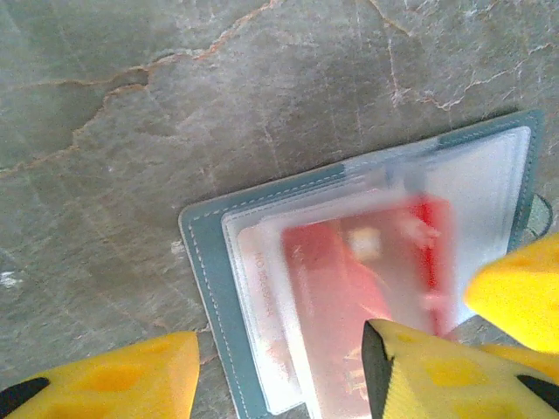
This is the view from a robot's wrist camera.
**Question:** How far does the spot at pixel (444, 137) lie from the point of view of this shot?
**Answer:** 0.138 metres

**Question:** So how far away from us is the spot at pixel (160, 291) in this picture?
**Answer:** 0.114 metres

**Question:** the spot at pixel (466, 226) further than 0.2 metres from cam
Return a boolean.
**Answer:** False

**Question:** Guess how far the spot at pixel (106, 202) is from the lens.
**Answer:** 0.097 metres

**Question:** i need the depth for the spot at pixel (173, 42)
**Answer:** 0.090 metres

